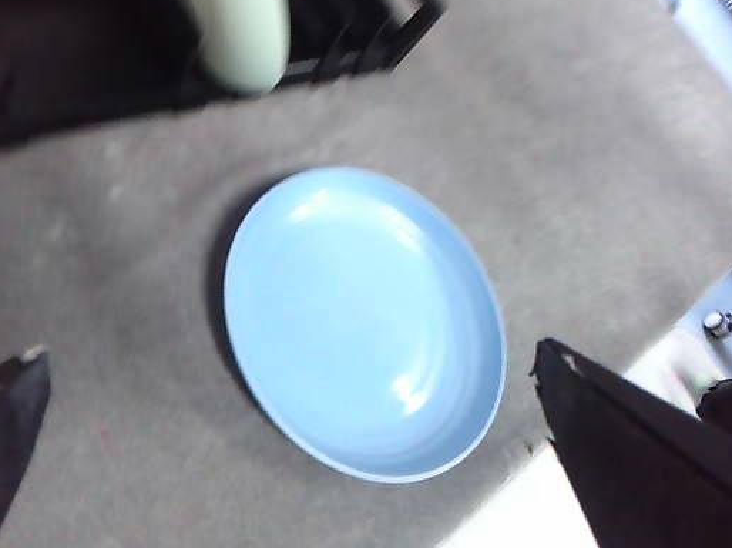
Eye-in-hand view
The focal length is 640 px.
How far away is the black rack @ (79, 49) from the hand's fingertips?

35.9 cm.

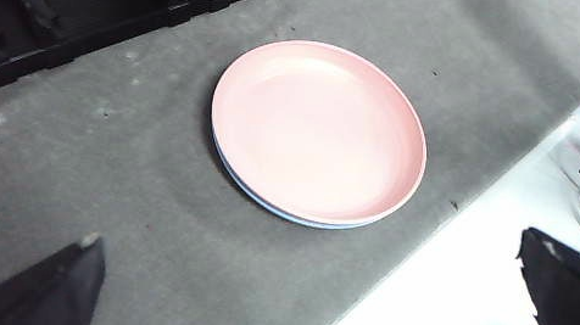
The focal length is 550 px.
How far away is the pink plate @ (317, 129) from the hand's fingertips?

40.4 cm.

